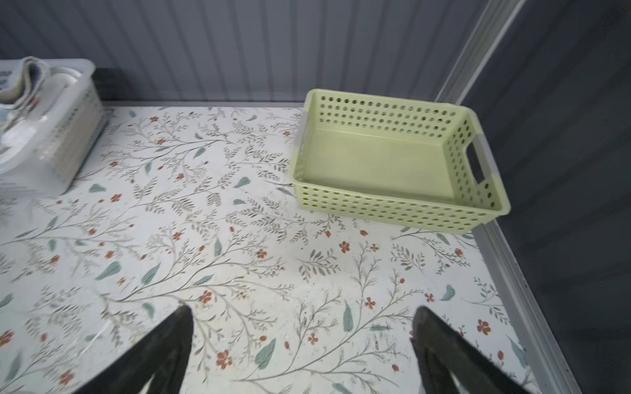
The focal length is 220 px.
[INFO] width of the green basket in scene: 29.6 centimeters
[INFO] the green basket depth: 43.0 centimeters
